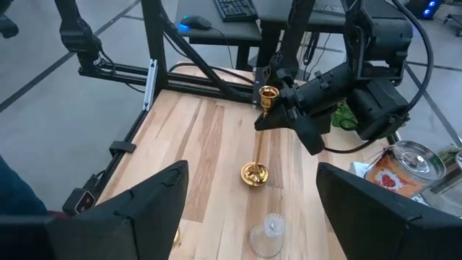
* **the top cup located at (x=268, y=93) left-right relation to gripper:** right
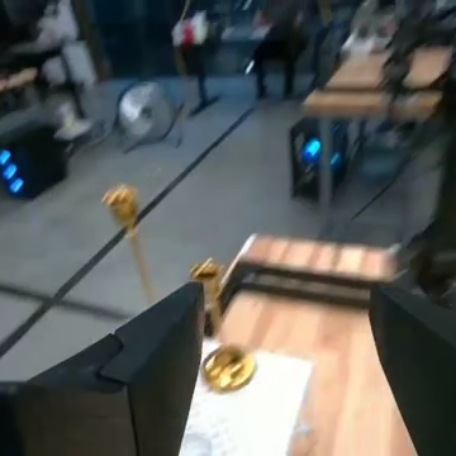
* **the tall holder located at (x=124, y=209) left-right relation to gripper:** left
